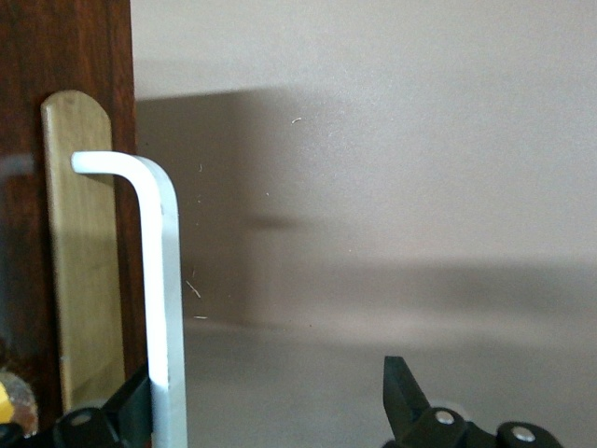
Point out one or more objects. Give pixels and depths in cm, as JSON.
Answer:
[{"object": "handle", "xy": [159, 279], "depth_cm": 11.6}]

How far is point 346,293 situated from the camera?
0.26m

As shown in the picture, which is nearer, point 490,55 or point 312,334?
point 490,55

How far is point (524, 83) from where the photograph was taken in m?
0.22

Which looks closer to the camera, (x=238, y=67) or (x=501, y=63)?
(x=501, y=63)

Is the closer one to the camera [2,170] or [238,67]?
[2,170]

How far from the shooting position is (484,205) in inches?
9.05

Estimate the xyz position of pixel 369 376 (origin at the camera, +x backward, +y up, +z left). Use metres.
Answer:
(-0.259, -0.107, -0.049)

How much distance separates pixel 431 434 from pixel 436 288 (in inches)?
6.20

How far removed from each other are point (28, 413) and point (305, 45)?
24.4 cm

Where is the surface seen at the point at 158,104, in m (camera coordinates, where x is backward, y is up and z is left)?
(-0.274, 0.094, 0.109)

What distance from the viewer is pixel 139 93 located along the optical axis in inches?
10.89

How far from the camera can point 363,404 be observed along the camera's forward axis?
0.861 feet

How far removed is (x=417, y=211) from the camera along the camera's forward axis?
0.24 meters

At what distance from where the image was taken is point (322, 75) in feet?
0.80

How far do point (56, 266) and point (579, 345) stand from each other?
0.29 metres

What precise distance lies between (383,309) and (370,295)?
13mm

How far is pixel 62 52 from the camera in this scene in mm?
131
